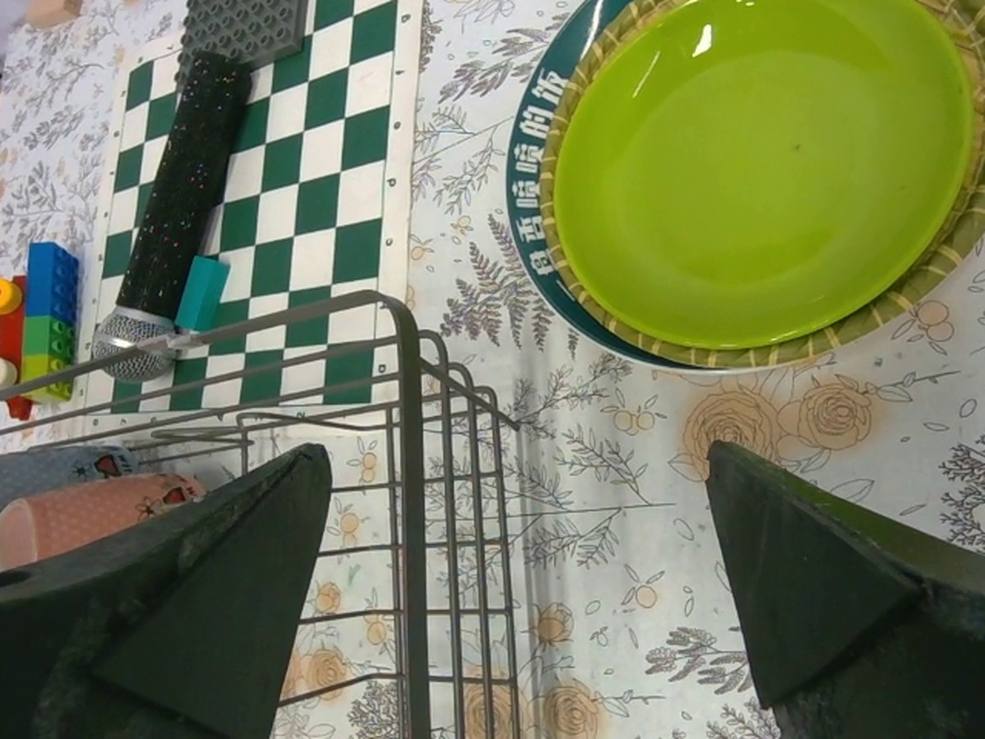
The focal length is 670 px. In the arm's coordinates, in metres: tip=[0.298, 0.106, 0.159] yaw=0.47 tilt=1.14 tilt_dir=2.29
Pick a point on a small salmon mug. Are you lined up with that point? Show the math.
Small salmon mug: at (50, 522)
Spot straight below the gripper: (700, 483)
Offset right in the image ≈ -0.291 m
Offset up in the image ≈ -0.016 m
Image right, in the arm's axes = (cos(yaw), sin(yaw)) = (cos(0.47), sin(0.47)) = (0.892, 0.453)
Image up, in the arm's axes = (-sin(yaw), cos(yaw)) = (-0.453, 0.892)
Move = offset right × image right + offset up × image up = -0.291 × (0.892, 0.453) + (-0.016) × (-0.453, 0.892) = (-0.252, -0.146) m
Target = tip + move = (0.298, 0.106) + (-0.252, -0.146) = (0.046, -0.040) m
Length of the move = √((-0.252)² + (-0.146)²) = 0.291 m
Lined up (within 0.02 m)? 0.291 ≥ 0.02, so no
